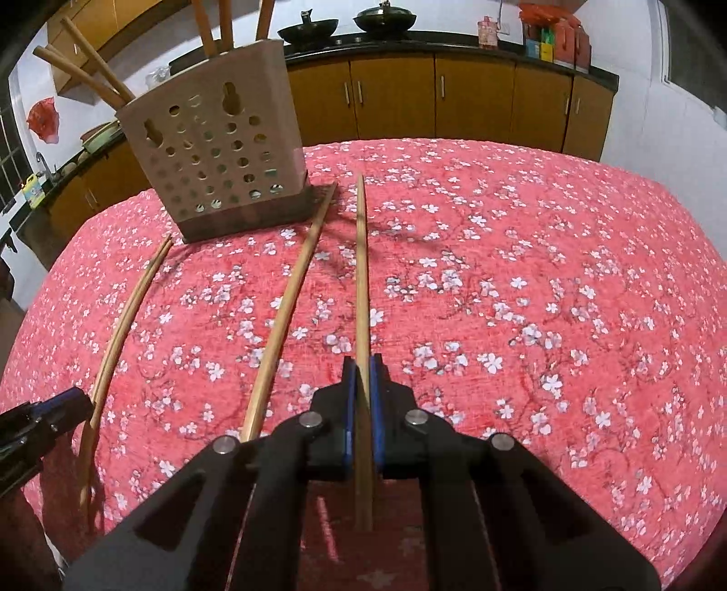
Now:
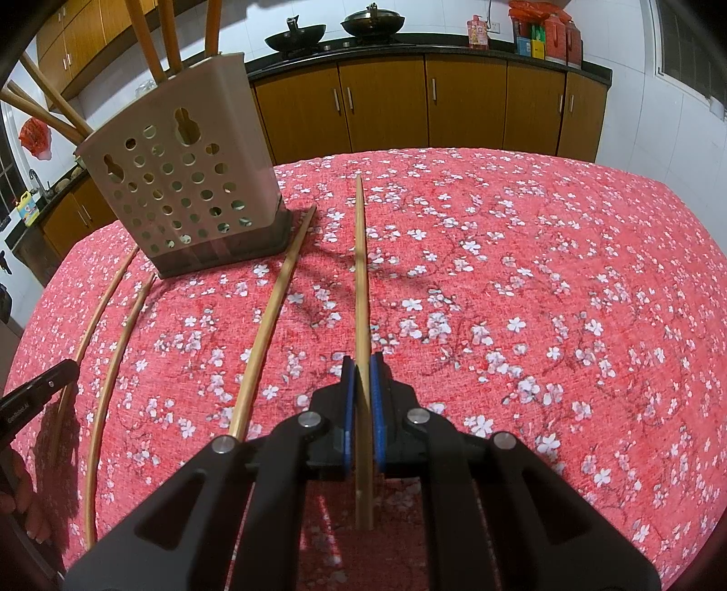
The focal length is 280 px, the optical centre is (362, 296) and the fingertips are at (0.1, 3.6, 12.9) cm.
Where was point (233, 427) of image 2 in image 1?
[263, 368]
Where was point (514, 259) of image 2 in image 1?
[516, 232]
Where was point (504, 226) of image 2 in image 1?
[507, 206]
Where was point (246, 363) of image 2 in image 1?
[277, 309]
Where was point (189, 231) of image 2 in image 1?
[221, 196]
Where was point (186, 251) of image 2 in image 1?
[215, 216]
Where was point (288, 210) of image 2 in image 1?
[312, 184]
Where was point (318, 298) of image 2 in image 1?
[344, 256]
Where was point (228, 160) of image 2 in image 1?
[267, 131]
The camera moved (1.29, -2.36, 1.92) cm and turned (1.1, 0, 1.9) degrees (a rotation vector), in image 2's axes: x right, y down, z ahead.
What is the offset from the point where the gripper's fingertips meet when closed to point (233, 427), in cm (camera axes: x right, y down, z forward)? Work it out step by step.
Match in image 1: (263, 368)
Lens distortion: too large to triangulate
Estimated depth ~ 11.2 cm
Right of the camera ~ -6.1 cm
Down from the camera ~ 6.2 cm
Offset = (right, down, depth) - fingertips = (-6.1, 6.2, 11.2) - (0.1, 3.6, 12.9) = (-6.2, 2.6, -1.7) cm
Would closing now pinch that exact spot? no
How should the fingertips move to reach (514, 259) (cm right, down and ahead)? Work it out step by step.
Match in image 1: (516, 232)
Lens distortion: too large to triangulate
Estimated depth ~ 16.4 cm
Right of the camera ~ 10.0 cm
Down from the camera ~ -2.5 cm
Offset = (right, down, depth) - fingertips = (10.0, -2.5, 16.4) - (0.1, 3.6, 12.9) = (9.9, -6.1, 3.5) cm
Would closing now pinch that exact spot? no
